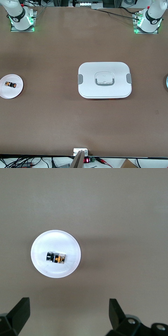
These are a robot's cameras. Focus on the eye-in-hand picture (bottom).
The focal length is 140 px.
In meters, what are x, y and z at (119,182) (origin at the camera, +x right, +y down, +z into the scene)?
(0.128, -0.248, 0.487)

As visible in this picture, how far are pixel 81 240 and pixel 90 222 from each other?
7.7 cm

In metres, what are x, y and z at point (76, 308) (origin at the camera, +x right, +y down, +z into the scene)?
(-0.031, 0.243, 0.583)

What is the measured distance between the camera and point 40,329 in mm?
591

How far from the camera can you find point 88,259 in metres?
0.541

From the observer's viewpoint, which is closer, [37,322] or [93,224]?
[93,224]

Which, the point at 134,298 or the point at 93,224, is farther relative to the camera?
the point at 134,298

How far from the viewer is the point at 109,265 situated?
554mm

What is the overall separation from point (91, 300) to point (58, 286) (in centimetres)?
15.4

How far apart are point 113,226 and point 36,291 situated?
0.403m

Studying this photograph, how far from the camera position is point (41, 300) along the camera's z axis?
22.09 inches

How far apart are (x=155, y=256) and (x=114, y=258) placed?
0.176m

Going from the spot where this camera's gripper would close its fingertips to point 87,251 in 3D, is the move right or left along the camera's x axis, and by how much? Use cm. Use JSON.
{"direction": "right", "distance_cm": 3.0}

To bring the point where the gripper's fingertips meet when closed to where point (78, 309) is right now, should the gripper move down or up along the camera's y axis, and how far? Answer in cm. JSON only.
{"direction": "down", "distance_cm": 19.0}

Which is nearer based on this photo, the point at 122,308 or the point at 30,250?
the point at 30,250

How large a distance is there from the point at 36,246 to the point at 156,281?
0.522 metres

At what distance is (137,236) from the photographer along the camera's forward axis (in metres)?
0.539

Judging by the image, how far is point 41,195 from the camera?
47.0 cm

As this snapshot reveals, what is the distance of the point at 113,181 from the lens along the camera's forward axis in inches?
19.06

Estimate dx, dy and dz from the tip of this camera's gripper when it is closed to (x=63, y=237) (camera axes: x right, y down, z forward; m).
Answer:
(-0.062, -0.115, 0.342)

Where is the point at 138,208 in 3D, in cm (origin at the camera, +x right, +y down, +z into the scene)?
(20.3, -16.3, 51.4)

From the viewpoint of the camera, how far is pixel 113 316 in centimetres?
12.8

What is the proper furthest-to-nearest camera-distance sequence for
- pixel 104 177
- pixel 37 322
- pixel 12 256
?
pixel 37 322 → pixel 12 256 → pixel 104 177

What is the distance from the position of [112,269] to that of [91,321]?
0.841ft

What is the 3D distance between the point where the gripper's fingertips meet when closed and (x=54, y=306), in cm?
45.7

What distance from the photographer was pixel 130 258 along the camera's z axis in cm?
55.6

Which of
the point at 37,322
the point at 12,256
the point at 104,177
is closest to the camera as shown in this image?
the point at 104,177
